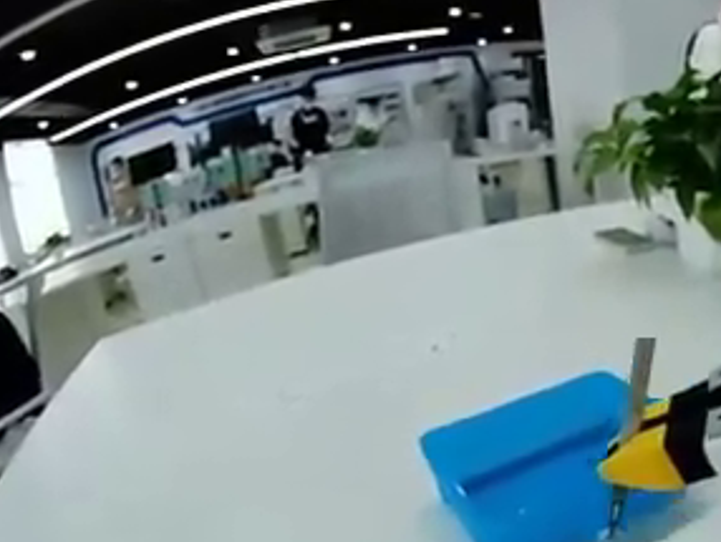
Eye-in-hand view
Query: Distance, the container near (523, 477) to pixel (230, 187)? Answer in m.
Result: 5.11
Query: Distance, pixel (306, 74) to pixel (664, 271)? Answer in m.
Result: 5.10
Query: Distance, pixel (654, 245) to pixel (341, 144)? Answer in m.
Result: 4.72
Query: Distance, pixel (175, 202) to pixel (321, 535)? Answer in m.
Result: 5.18
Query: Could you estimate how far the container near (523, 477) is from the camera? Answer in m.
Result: 0.37
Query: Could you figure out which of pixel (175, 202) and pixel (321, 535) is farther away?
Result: pixel (175, 202)
